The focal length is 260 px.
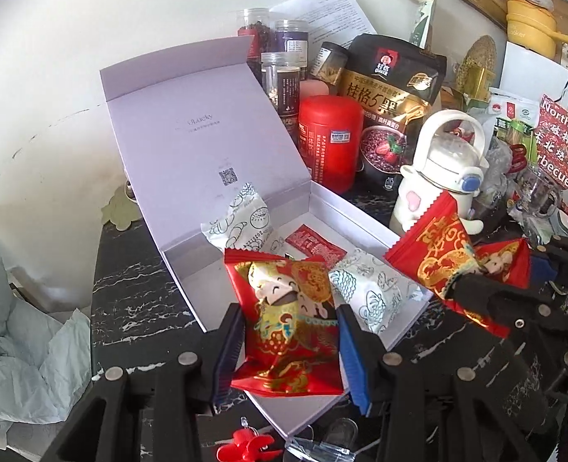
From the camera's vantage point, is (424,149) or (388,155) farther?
(388,155)

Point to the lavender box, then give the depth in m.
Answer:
[198,150], 0.294 m

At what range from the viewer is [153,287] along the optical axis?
0.293 m

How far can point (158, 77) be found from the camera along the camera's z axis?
27.7cm

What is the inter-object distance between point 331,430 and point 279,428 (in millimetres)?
74

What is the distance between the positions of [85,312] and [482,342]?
89.6 centimetres

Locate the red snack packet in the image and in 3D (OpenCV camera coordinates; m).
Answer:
(287,329), at (0.001, 0.038, 0.095)

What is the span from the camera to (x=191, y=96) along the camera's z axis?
11.89 inches

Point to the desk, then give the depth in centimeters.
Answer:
[132, 282], 29.8 centimeters

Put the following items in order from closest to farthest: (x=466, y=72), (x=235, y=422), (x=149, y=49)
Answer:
(x=235, y=422) → (x=149, y=49) → (x=466, y=72)

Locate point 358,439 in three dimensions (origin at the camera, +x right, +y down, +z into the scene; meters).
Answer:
(0.066, 0.187, 0.166)

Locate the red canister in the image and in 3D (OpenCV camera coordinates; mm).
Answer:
(332,142), at (70, -129, 352)

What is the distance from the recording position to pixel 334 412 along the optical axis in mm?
188

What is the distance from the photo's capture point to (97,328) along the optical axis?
0.244m

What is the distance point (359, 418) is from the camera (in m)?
0.182

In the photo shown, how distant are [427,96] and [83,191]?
68.0 centimetres

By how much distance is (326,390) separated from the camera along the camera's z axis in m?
0.097

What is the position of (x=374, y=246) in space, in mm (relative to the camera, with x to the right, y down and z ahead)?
(114, 19, 308)

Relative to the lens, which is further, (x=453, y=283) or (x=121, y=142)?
(x=121, y=142)

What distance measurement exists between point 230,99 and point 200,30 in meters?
0.202

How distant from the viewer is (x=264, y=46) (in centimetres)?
36.8
